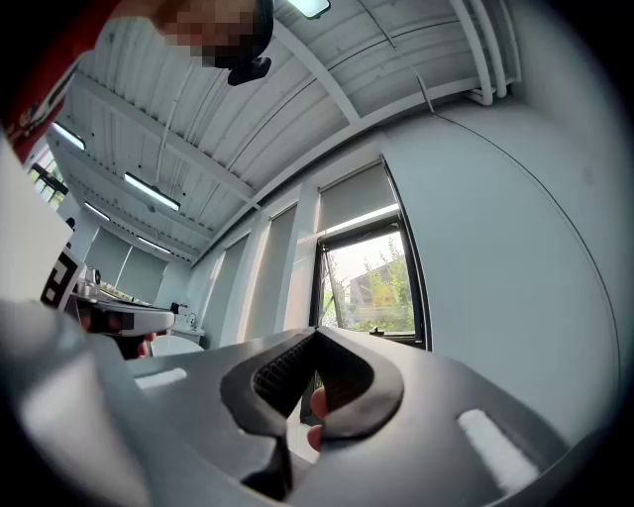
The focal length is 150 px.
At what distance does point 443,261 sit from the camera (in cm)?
46.4

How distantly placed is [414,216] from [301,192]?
111.9 cm

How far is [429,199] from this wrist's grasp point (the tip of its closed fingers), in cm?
79.5

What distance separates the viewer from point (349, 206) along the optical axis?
1.225 metres

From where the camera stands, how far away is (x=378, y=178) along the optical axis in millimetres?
1144

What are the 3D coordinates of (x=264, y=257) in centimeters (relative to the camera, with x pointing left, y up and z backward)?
(63.8, -4.5, -179.2)

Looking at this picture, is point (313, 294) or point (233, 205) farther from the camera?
point (233, 205)

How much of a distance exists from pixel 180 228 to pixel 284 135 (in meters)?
3.446

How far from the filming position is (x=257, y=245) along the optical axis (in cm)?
184.2

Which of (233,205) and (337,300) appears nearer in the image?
(337,300)

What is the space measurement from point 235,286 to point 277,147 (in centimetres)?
170.5

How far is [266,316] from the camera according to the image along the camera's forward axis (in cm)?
129.6

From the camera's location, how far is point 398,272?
3.318 ft

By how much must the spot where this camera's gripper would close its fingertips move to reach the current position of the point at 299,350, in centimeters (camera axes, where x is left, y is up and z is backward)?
(0.3, -0.7, 2.1)

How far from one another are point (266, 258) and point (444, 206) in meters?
1.681

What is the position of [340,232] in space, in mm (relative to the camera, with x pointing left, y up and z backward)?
(-196, 179, -1202)

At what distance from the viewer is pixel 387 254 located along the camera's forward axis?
42.52 inches

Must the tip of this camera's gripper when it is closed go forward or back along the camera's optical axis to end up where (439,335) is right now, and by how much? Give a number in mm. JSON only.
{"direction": "forward", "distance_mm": 270}

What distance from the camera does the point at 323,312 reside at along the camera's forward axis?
1146 millimetres

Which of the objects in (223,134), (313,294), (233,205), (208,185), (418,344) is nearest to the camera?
(418,344)

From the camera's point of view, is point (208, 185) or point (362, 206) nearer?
point (362, 206)

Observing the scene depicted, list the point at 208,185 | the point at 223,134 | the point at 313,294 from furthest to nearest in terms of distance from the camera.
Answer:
the point at 208,185, the point at 223,134, the point at 313,294

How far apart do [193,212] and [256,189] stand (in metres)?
1.741

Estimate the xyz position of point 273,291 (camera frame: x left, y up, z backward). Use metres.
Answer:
(0.402, -0.357, -1.388)

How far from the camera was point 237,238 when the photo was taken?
8.785ft

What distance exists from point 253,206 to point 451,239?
230.0cm

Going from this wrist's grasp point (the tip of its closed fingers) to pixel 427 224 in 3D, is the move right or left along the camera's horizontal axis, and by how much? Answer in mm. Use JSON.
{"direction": "right", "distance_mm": 489}
